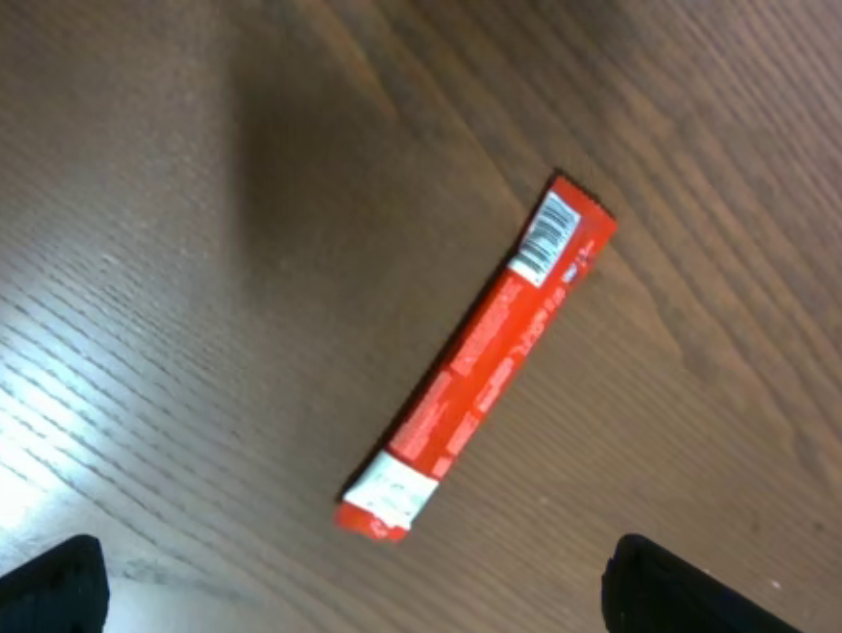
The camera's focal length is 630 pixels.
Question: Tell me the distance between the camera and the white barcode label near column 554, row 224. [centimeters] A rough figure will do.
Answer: 23

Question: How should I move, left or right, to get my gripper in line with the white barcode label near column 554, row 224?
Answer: right

